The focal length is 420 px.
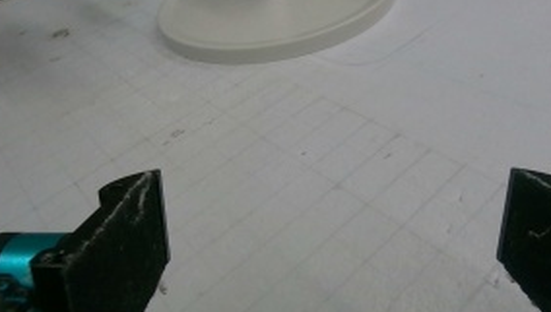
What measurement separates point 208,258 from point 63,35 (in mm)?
328

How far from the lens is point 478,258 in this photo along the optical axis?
0.532 feet

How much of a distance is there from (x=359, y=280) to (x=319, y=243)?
2.5 centimetres

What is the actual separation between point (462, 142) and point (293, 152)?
87 millimetres

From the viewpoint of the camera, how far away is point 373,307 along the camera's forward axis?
156mm

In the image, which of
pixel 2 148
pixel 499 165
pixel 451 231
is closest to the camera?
pixel 451 231

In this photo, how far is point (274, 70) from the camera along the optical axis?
0.294 metres

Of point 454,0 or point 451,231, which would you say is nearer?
point 451,231

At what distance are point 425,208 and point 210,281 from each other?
0.326 ft

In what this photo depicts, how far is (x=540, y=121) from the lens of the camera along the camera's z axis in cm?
21.1

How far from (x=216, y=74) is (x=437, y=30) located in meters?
0.159

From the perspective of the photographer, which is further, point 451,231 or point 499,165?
point 499,165

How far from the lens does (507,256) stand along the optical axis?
0.094 meters

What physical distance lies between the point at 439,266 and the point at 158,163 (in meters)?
0.159

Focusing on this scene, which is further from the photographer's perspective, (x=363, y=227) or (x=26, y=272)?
(x=363, y=227)

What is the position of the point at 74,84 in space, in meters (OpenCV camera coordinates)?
(-0.156, -0.055, 0.335)

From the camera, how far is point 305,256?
7.01 inches

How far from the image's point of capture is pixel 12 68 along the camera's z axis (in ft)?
1.239

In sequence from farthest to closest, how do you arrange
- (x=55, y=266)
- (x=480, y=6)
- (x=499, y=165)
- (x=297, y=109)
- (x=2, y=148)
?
1. (x=480, y=6)
2. (x=2, y=148)
3. (x=297, y=109)
4. (x=499, y=165)
5. (x=55, y=266)

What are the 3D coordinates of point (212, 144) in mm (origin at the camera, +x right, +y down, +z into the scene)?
(-36, -6, 247)

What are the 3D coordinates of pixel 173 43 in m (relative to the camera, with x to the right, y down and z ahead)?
(-0.080, -0.088, 0.338)

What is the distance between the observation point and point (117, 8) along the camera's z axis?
0.440m

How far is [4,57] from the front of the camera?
1.315 ft
